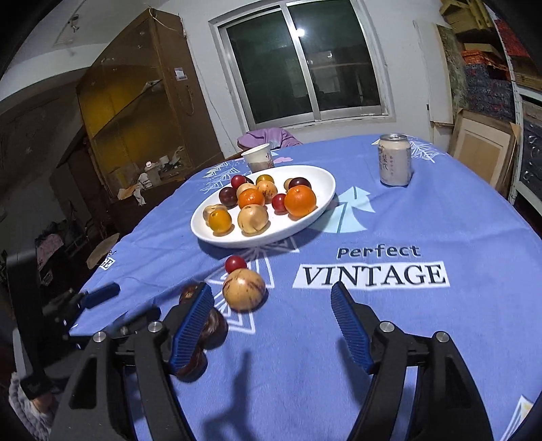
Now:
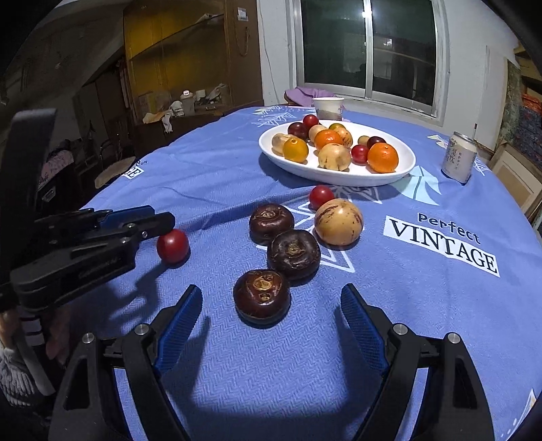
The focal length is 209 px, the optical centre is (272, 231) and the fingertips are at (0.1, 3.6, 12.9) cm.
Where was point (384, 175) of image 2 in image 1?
[299, 221]
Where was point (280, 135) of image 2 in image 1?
[208, 208]
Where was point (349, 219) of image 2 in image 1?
[242, 288]
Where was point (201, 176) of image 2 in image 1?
[153, 262]
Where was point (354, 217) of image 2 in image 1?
[248, 285]
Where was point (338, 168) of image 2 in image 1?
[255, 229]
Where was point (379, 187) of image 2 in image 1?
[295, 234]
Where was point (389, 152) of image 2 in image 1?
[302, 195]
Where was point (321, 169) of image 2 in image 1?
[239, 235]
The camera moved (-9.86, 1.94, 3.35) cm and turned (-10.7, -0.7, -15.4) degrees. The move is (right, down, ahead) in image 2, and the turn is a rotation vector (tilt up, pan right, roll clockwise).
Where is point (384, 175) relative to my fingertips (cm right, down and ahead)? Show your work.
Match in image 1: (299, 221)
Lens distortion: too large to triangulate
Depth by eye ≈ 21.0 cm
Right of the camera ≈ 13.0 cm
Down from the camera ≈ -6.5 cm
Offset = (right, down, depth) - fingertips = (13.0, -6.5, 21.0) - (0.1, 3.6, 12.9) = (12.9, -10.1, 8.1) cm
Would closing now pinch that exact spot? no
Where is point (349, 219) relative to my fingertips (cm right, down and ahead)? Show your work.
Match in image 1: (242, 288)
Lens distortion: small
Corrected for the turn = (242, 288) rotated by (10.7, 0.7, 15.4) degrees = (237, 239)
Shift in x = 237 - 349 = -112 px
Pixels from centre = 237 - 272 = -35 px
Depth = (focal length · move right - pixels from centre · move ahead) / shift = (209 · (-9.86) - (-35) · 3.35) / (-112) = (-2060.74 - (-117.25)) / (-112) = -1943.49 / (-112) = 17.4 cm
Right of the camera ≈ 6.7 cm
Down from the camera ≈ -1.1 cm
Offset = (right, down, depth) - fingertips = (6.7, -1.1, 17.4) - (0.1, 3.6, 12.9) = (6.6, -4.7, 4.5) cm
Would closing now pinch that exact spot? no
